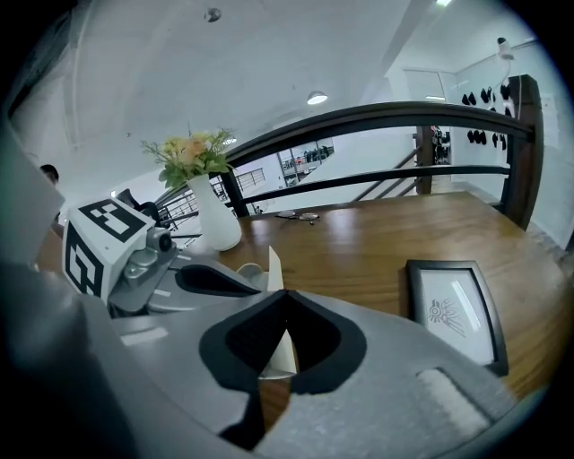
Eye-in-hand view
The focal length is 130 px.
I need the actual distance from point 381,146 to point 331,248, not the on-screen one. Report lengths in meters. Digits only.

1.943

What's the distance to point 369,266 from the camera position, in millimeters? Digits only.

184

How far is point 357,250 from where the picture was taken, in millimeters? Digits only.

223

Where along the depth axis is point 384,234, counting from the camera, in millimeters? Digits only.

233

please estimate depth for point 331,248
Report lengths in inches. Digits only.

9.8

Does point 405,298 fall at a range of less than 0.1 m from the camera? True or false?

False.

